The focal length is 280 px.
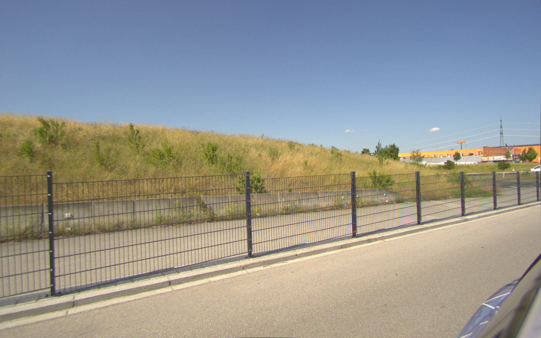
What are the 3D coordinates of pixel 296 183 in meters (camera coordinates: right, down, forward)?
(1.72, 1.01, 16.49)

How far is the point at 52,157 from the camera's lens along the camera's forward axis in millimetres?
12491

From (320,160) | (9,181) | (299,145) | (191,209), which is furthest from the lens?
(299,145)

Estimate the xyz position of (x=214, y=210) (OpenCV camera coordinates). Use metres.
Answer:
(-1.75, 1.44, 9.35)

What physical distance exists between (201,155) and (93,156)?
5357 millimetres

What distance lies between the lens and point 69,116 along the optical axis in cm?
2133

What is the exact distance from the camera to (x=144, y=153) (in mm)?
15519

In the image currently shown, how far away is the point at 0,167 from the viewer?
10.7 meters

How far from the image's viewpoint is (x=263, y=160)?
18923 millimetres

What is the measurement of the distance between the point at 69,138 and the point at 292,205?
1322cm

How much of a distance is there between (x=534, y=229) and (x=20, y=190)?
15.4 metres

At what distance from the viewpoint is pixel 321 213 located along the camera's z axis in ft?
34.1

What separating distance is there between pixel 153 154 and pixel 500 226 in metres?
14.6

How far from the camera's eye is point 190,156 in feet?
55.1

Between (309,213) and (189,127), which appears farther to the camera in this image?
(189,127)

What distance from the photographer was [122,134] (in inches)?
718

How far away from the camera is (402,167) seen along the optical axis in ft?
83.9

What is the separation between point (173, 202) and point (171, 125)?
18.1 meters

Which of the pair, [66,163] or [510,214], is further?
[66,163]

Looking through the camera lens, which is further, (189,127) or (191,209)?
(189,127)

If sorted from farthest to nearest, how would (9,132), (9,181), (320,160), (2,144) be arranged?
1. (320,160)
2. (9,132)
3. (2,144)
4. (9,181)

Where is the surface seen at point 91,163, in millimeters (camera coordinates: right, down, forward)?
(-8250, -99, 13132)

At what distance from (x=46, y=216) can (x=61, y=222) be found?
1.15 ft
